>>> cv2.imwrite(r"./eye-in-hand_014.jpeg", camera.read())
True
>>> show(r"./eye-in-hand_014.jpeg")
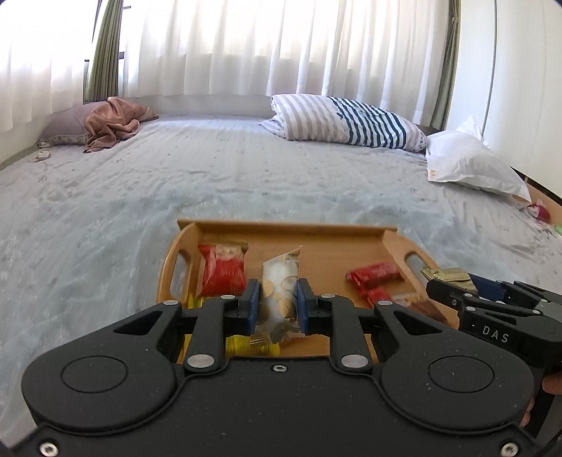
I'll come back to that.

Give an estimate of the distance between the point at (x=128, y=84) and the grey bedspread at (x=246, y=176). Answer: ~130.4 cm
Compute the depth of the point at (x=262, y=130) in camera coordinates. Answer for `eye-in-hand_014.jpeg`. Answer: I'd estimate 124.0 cm.
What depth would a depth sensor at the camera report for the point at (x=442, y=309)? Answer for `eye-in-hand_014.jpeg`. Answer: Estimated at 28.1 cm.
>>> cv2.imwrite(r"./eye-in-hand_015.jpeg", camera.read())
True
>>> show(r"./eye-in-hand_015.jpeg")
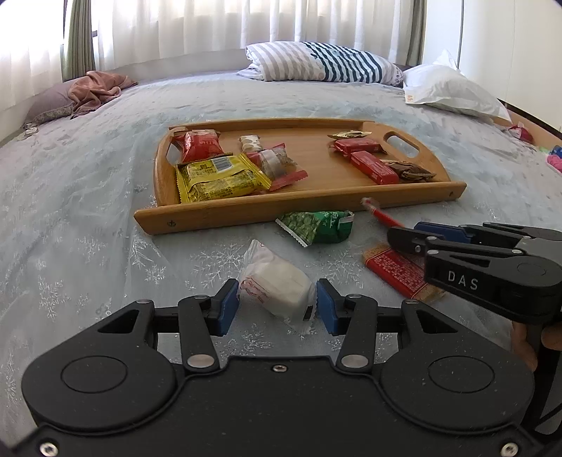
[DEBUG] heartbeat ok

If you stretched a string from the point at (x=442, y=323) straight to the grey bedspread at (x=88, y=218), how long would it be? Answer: That's roughly 29.6 cm.
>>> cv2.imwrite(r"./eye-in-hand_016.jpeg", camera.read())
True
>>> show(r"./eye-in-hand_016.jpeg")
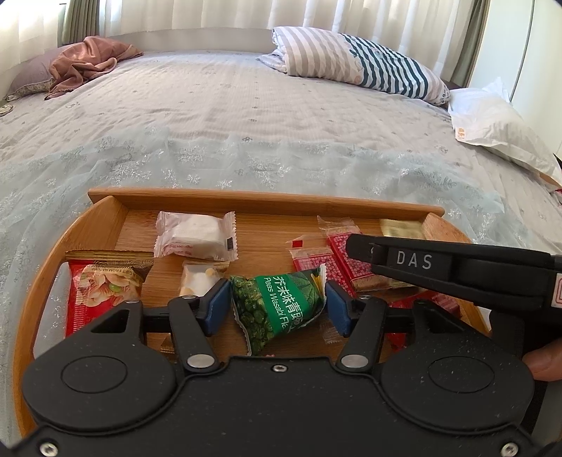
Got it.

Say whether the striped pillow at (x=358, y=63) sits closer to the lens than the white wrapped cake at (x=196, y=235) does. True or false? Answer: False.
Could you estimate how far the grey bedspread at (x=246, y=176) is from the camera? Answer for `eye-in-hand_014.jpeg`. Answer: That's 63.9 cm.
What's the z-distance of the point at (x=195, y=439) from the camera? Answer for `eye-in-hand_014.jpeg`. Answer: It's 3.5 cm away.
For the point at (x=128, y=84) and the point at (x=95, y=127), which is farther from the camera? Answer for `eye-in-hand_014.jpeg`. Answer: The point at (x=128, y=84) lies farther out.
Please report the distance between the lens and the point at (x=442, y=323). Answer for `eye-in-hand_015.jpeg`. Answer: About 7.4 cm from the camera.
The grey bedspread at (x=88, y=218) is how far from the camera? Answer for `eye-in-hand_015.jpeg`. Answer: About 21.8 cm from the camera.
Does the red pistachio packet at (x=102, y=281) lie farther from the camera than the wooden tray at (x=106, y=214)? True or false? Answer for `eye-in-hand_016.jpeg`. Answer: False.
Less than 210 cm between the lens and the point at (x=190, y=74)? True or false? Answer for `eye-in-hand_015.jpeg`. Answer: True.
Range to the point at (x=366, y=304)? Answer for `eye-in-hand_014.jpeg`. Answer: Maybe 30.0 cm.
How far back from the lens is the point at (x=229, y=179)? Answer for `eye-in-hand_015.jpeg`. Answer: It's roughly 25.3 cm from the lens.
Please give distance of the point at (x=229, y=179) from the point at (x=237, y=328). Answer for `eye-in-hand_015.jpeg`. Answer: They're about 15.1 cm apart.
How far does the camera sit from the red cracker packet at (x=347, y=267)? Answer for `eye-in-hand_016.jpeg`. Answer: Looks like 19.4 cm.
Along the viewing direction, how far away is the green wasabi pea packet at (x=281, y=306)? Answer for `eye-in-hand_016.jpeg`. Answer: The depth is 13.3 cm.
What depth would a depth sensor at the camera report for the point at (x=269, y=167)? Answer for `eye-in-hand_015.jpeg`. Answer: Roughly 27.0 cm.
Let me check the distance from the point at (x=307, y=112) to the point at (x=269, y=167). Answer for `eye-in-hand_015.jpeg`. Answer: Roughly 32.5 cm in a straight line.
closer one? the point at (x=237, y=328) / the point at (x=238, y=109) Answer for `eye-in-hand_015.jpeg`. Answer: Should be the point at (x=237, y=328).
